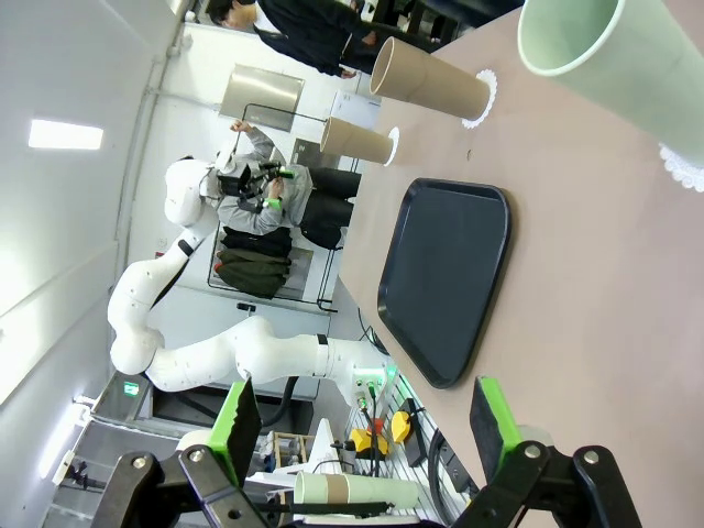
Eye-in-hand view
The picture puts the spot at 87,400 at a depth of 324.6 cm.
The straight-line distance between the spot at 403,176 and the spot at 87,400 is 398.3 cm.
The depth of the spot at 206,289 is 426.5 cm.
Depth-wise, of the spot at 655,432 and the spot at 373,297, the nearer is the spot at 655,432.
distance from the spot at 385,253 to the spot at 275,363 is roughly 36.4 cm
